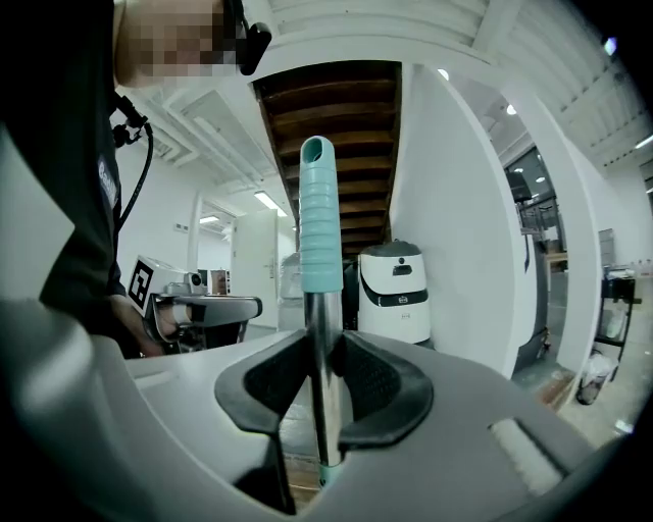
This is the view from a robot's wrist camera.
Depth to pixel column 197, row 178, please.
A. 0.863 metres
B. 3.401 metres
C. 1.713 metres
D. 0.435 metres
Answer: C
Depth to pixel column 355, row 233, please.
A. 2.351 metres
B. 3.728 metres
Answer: A
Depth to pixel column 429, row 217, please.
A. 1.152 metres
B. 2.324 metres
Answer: A
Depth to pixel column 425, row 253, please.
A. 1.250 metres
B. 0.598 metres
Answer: A
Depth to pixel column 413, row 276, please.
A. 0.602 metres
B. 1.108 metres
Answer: B
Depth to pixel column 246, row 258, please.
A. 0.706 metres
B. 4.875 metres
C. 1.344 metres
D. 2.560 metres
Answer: D
